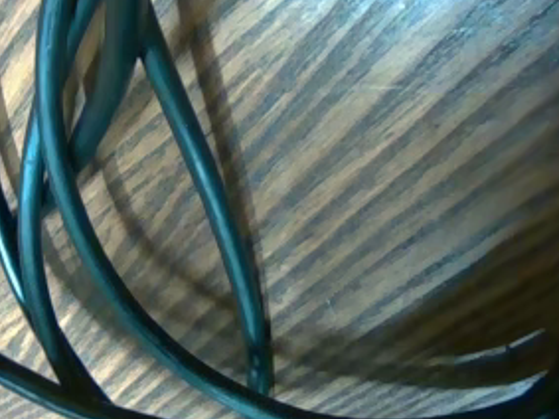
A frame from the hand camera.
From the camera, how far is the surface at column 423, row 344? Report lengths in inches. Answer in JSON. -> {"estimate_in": 4.0}
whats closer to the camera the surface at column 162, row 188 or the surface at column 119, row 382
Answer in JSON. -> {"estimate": "surface at column 162, row 188"}
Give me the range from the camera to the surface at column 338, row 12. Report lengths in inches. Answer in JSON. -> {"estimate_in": 3.2}
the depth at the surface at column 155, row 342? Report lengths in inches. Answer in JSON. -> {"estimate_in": 4.5}
